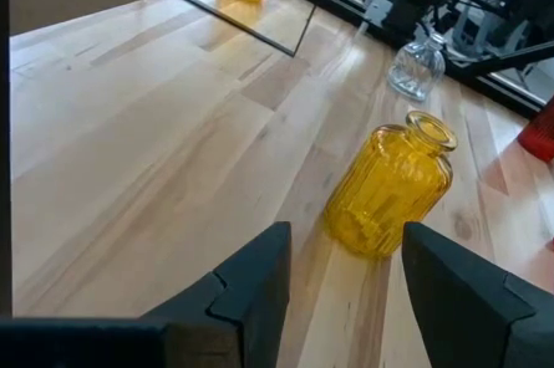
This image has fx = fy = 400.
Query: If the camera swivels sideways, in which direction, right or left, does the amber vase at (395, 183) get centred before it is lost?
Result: right
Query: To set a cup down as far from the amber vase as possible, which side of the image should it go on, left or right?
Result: left
